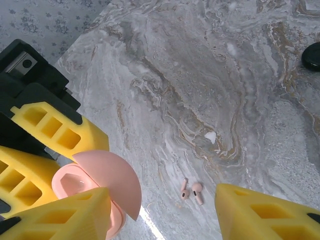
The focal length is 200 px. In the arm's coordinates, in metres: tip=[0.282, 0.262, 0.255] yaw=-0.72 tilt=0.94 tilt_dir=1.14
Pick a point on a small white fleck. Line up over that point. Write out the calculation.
Small white fleck: pixel (210, 136)
Going straight down, the gripper lands at: (220, 202)
Gap right in the image: about -0.003 m
Gap up in the image: about 0.106 m
Image right, in the arm's axes = (cos(yaw), sin(yaw)) = (cos(-0.72), sin(-0.72)) = (0.752, -0.659)
Image up, in the arm's axes = (-sin(yaw), cos(yaw)) = (0.659, 0.752)
Move = gap right * image right + gap up * image up = -0.003 * (0.752, -0.659) + 0.106 * (0.659, 0.752) = (0.068, 0.082) m
New position = tip + move = (0.282, 0.262) + (0.068, 0.082) = (0.350, 0.344) m
Distance to move = sqrt(0.068^2 + 0.082^2) = 0.107 m
Already lined up (within 0.02 m)? 0.107 >= 0.02, so no
